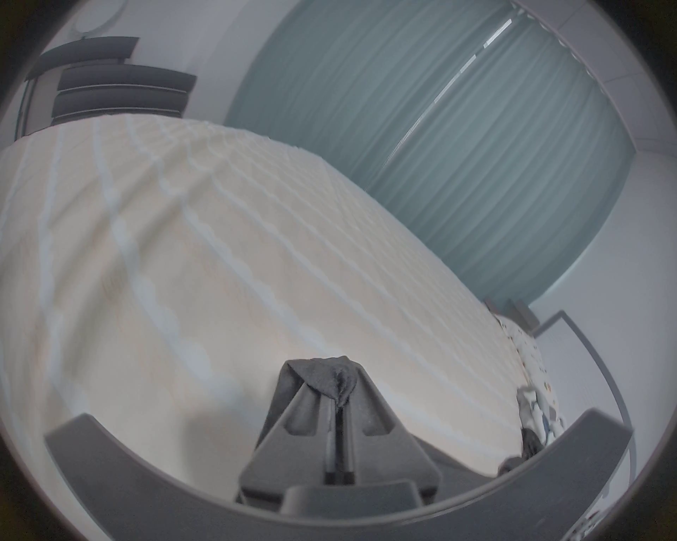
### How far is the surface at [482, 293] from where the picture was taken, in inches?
50.0 inches

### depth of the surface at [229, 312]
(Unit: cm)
12.1 centimeters

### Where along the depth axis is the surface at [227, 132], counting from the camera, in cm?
39.1 centimeters

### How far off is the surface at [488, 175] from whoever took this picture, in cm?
94.3 centimeters

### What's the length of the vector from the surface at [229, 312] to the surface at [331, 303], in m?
0.105 meters

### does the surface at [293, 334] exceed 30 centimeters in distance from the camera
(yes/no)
no

